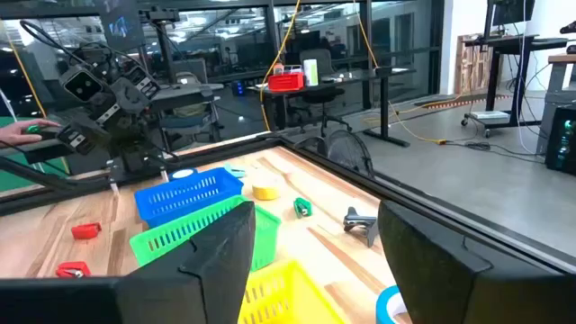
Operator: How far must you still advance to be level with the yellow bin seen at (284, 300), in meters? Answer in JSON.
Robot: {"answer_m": 0.121}
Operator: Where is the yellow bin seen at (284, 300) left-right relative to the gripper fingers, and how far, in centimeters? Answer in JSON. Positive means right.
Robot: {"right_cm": -1.8}
